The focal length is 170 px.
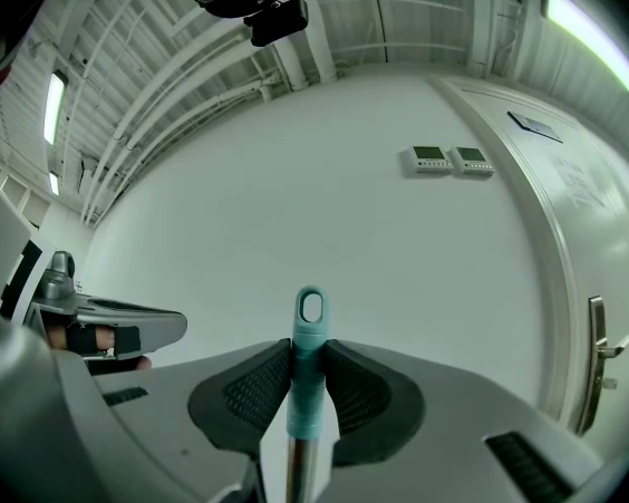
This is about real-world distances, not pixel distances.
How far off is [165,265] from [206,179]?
368mm

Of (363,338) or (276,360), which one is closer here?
(276,360)

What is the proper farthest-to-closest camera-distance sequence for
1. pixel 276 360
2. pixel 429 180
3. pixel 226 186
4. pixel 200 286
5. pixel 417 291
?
pixel 226 186
pixel 200 286
pixel 429 180
pixel 417 291
pixel 276 360

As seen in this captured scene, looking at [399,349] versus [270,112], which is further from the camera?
[270,112]

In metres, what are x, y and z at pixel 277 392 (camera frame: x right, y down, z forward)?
(-0.022, 0.086, 0.083)

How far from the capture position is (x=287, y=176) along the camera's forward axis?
16.46 inches

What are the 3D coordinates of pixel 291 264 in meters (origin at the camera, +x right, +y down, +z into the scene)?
(-0.043, 0.025, 0.311)

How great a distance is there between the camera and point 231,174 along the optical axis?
1.687ft

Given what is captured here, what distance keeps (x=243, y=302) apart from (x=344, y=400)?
0.278m

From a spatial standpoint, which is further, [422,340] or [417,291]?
[417,291]

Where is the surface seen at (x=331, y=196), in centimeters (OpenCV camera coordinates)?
(3.7, -11.7, 35.0)

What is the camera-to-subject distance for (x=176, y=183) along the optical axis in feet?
2.212

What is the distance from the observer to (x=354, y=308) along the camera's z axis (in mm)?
252

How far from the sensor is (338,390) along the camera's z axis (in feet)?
0.276

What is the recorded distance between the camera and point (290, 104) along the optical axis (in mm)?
659

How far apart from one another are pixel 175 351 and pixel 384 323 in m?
0.476

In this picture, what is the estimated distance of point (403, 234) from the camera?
27.7 centimetres

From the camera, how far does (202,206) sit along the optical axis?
492 millimetres

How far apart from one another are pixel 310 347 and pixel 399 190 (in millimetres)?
335

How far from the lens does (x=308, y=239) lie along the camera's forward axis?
323 mm

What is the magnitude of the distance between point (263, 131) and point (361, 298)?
0.723m

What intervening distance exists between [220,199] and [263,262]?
0.305 meters

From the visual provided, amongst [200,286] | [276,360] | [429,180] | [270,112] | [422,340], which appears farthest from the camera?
[270,112]
